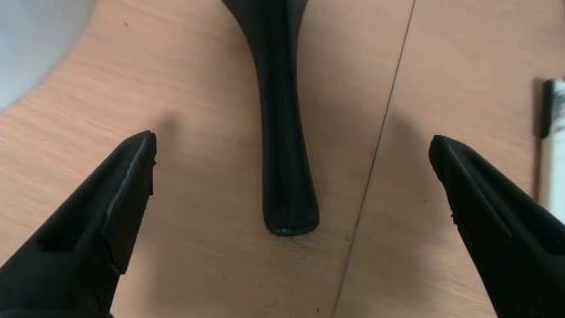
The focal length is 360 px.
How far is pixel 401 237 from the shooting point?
0.161 m

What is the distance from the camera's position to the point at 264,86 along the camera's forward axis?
166 millimetres

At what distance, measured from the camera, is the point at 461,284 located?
15.5cm

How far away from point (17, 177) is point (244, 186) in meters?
0.097

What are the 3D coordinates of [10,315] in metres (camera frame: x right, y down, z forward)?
(-0.045, 0.026, 0.057)

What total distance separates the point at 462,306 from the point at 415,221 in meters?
0.038

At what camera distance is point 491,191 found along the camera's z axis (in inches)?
3.84

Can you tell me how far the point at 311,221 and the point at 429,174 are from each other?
2.56 inches

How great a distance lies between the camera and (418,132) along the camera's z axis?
0.596ft

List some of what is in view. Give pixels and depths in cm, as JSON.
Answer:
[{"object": "black utensil", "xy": [279, 99], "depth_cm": 16.4}]

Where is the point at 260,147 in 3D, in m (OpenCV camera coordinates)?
(-0.010, -0.005, 0.170)

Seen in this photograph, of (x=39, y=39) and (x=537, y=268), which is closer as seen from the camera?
(x=537, y=268)

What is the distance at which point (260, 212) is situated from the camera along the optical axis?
6.21 inches

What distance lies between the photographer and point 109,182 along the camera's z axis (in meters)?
0.095

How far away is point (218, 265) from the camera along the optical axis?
0.480ft

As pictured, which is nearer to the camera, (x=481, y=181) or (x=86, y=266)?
(x=86, y=266)

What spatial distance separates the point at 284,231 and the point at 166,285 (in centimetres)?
5.1

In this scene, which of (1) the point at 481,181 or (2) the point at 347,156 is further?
(2) the point at 347,156
